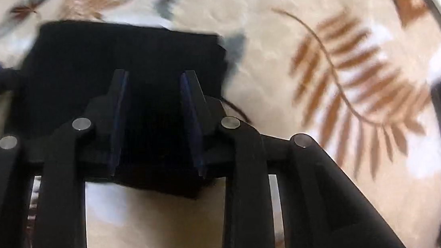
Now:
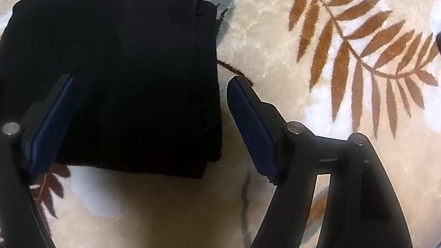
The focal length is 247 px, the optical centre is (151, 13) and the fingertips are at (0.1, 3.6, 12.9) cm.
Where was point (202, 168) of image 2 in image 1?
[197, 189]
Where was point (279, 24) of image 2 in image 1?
[282, 70]
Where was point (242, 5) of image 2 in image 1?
[250, 51]
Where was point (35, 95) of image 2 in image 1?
[59, 117]
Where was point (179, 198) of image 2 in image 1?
[175, 213]
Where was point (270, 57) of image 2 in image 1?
[269, 101]
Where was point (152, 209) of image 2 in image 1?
[152, 220]
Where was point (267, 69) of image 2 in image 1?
[266, 111]
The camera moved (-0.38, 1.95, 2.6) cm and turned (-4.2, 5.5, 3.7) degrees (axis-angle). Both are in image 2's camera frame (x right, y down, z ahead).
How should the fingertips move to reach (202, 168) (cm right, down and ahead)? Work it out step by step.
Same point in image 1: (197, 189)
Lens distortion: too large to triangulate
Depth ≈ 12.5 cm
Right of the camera ≈ 3.0 cm
Down from the camera ≈ 9.2 cm
From the fingertips = (right, down, depth) − fingertips = (3.0, 9.2, 12.5) − (0.1, 3.6, 12.9) = (2.9, 5.6, -0.4) cm
If I closed now, would that point be between the fingertips? no
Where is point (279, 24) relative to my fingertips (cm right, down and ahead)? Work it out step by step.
Same point in image 1: (282, 70)
Lens distortion: too large to triangulate
Depth ≈ 17.0 cm
Right of the camera ≈ 9.7 cm
Down from the camera ≈ 0.8 cm
From the fingertips = (right, down, depth) − fingertips = (9.7, 0.8, 17.0) − (0.1, 3.6, 12.9) = (9.6, -2.8, 4.1) cm
If I closed now, would that point be between the fingertips? no
